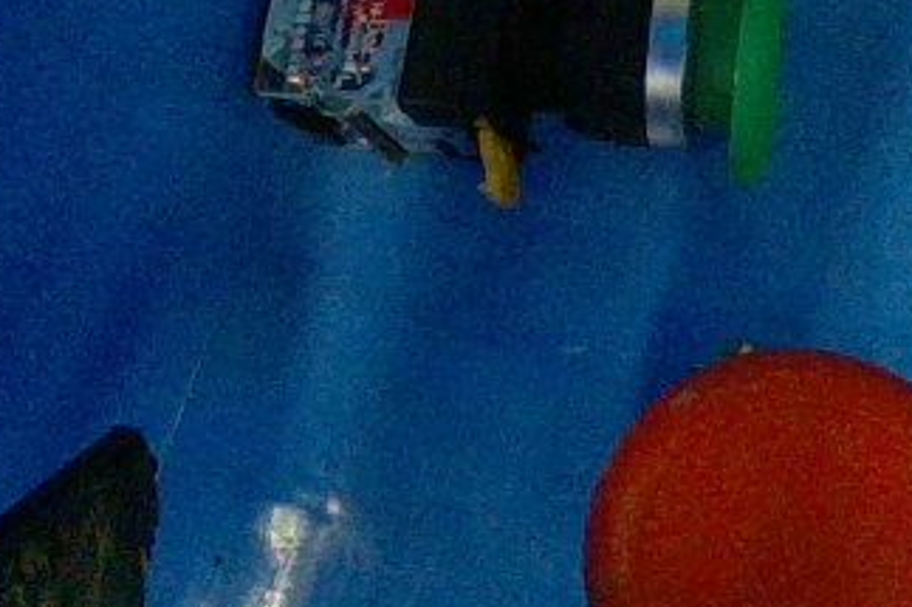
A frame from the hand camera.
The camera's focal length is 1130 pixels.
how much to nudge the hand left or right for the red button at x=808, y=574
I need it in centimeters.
Close to 1.5cm to the right.

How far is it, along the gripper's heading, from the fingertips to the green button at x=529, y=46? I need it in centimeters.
8.2cm in the pointing direction.

